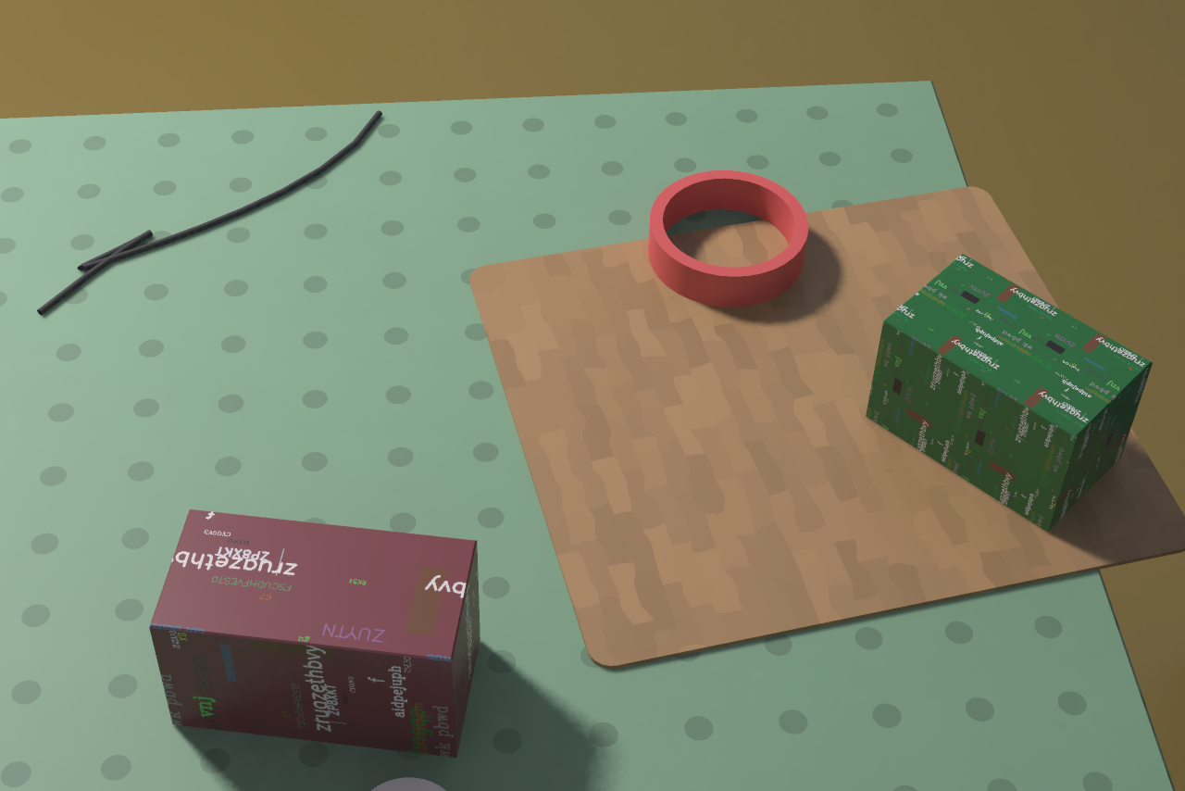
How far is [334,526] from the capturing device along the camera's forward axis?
2.918ft

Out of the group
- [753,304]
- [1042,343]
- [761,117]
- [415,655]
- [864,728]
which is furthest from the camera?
[761,117]

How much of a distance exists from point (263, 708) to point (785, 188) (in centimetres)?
47.6

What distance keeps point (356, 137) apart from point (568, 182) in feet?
0.443

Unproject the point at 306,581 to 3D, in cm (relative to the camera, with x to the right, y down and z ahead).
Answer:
(-12.7, 8.3, 86.8)

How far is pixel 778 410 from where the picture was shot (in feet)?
3.435

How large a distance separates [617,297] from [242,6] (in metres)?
1.472

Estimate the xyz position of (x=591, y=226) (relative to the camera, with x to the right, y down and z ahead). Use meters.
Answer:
(-0.001, -0.100, 1.148)

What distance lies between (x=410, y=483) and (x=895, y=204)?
354 millimetres

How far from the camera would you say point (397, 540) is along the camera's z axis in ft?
2.903

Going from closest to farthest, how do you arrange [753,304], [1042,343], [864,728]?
[864,728], [1042,343], [753,304]

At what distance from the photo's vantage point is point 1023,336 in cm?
98.5

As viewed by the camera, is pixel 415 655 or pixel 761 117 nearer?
pixel 415 655

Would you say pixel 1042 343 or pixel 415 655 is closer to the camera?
pixel 415 655

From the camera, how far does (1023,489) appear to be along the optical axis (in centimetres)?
98.7

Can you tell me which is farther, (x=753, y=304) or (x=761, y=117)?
(x=761, y=117)

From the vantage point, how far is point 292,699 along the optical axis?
0.878 meters

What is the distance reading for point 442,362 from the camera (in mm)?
1070

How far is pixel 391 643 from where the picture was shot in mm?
846

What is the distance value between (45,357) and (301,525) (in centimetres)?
25.5

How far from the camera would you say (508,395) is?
3.446 feet

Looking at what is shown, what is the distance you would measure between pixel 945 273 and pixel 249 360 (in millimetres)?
379

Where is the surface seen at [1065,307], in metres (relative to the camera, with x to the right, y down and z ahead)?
(0.510, -0.094, 2.098)
